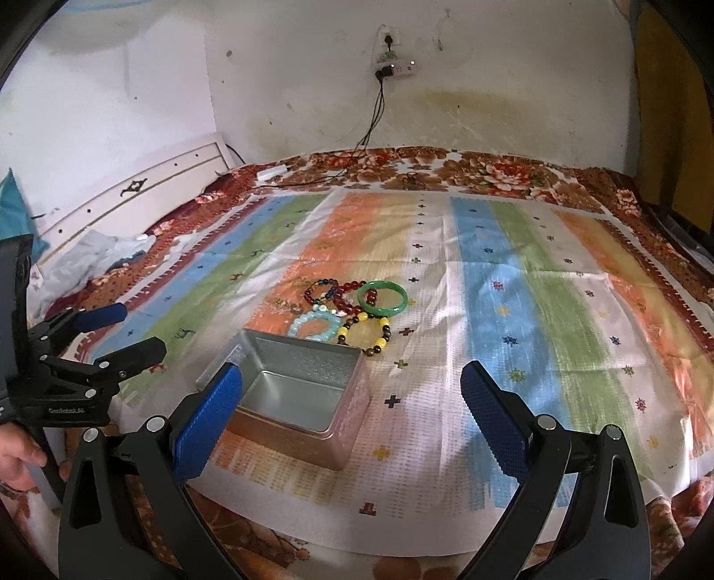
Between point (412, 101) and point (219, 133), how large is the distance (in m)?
1.025

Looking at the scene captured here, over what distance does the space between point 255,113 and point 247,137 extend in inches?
5.64

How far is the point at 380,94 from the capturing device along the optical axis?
3.012 feet

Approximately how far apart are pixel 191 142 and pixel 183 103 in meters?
0.237

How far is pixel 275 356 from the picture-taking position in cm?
28.8

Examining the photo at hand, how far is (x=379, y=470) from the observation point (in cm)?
19.8

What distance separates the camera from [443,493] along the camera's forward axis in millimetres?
172

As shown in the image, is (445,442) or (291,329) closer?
(445,442)

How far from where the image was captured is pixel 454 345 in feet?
1.040

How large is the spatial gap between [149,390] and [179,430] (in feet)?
1.074

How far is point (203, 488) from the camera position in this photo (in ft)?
0.604

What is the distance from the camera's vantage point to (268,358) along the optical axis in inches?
11.63

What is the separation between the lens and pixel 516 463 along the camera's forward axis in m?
0.060

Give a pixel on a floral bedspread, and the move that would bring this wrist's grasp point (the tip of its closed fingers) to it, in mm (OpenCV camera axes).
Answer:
[491,171], offset (493, -478, 718)

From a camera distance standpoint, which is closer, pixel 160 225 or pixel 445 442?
pixel 445 442

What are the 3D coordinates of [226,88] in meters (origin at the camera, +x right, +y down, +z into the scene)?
(-0.690, -1.085, 1.034)

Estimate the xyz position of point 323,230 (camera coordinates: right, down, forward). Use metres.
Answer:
(-0.077, -0.145, 0.631)

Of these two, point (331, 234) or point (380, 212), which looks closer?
point (331, 234)

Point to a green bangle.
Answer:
[383,297]
